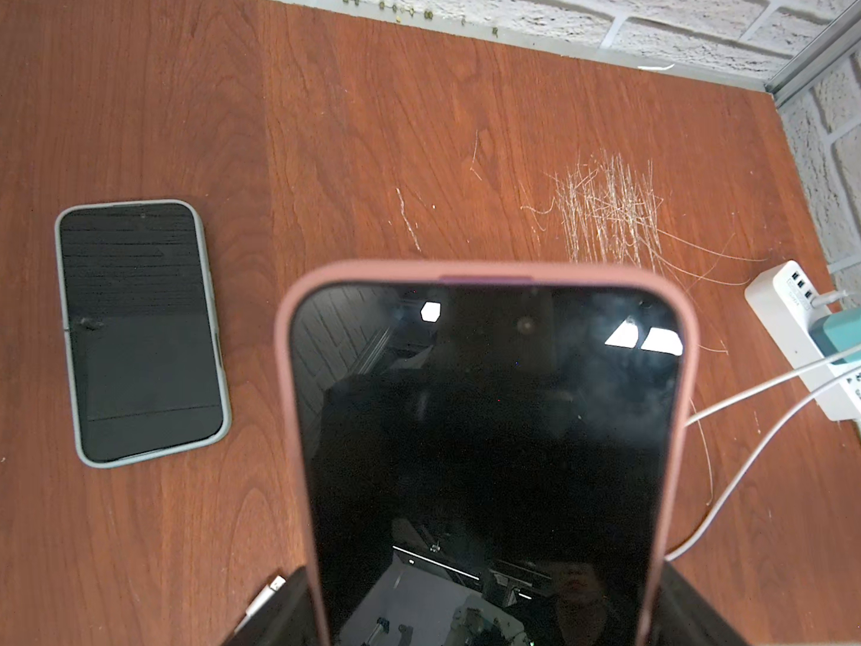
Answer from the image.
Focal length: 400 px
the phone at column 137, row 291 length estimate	0.150m
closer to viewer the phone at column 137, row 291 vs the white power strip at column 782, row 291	The phone
